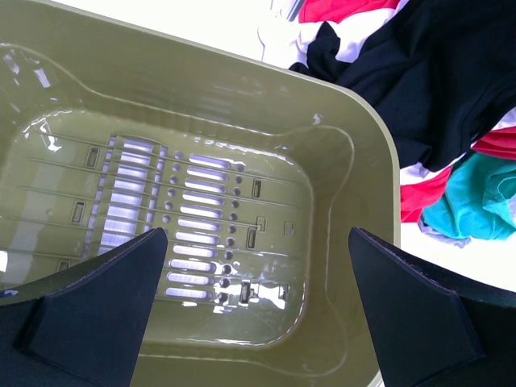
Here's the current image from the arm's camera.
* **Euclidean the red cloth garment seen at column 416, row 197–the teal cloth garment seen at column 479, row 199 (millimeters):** 105
